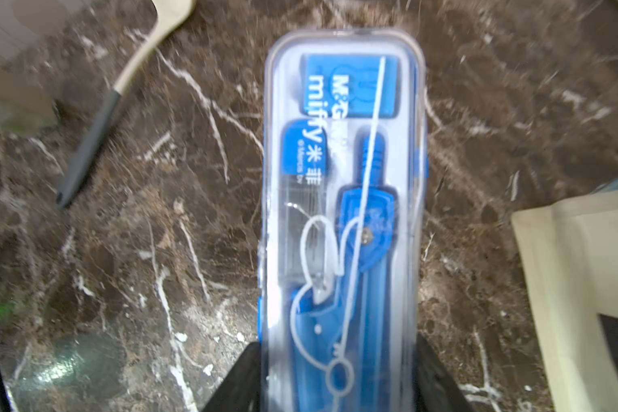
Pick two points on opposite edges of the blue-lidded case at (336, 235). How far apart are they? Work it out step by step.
Physical size ~ 4.7 cm
Opposite edges: (262, 233), (420, 239)
Apparent size = sqrt((420 - 262)**2 + (239 - 233)**2) = 158 px
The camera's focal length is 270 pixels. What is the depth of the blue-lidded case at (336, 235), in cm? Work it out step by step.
Depth = focal length * physical size / apparent size = 270 * 4.7 / 158 = 8.0 cm
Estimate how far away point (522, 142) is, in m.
0.256
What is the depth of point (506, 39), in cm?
27.7
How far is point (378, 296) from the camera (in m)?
0.079
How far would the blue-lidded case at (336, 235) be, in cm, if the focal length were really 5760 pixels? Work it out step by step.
Depth = focal length * physical size / apparent size = 5760 * 4.7 / 158 = 171.3 cm
